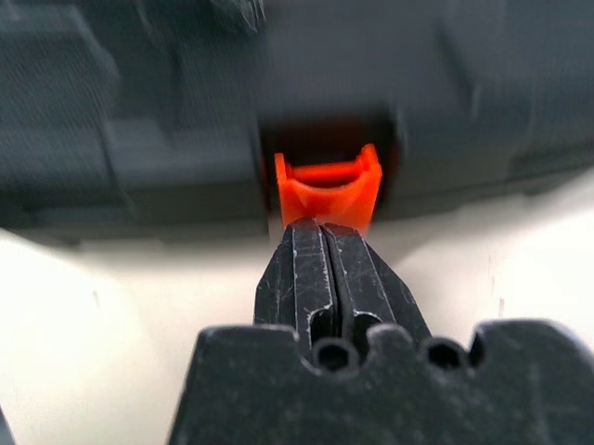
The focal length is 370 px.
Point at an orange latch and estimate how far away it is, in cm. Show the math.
Pixel: (337, 192)
Edges: (280, 196), (377, 187)
Size in the image = √((377 - 280)² + (196 - 187)²) = 97 px
Real size ≈ 2.7 cm
Depth = focal length · real size / size in the image = 370 · 2.7 / 97 = 10.3 cm
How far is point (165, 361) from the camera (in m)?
0.127
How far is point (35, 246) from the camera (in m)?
0.144
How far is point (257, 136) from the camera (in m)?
0.097
